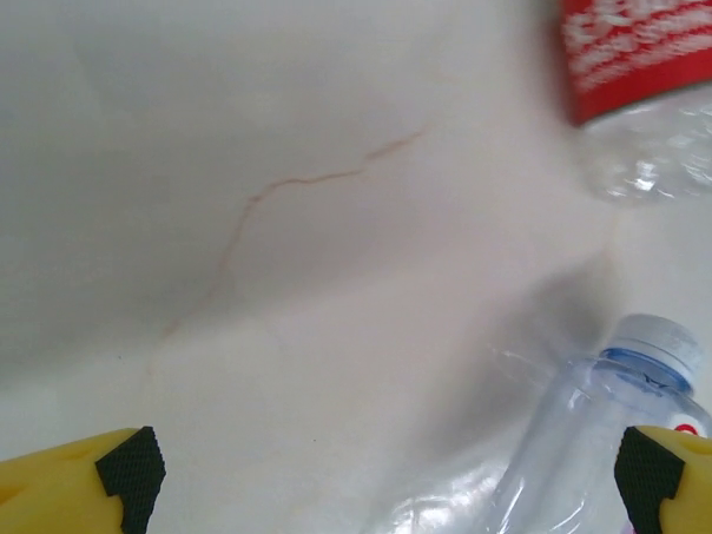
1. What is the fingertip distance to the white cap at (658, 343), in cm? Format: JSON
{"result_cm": 13.3}
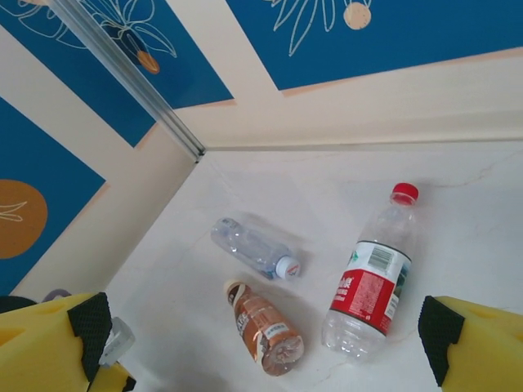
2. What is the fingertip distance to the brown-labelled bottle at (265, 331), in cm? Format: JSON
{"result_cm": 30.2}
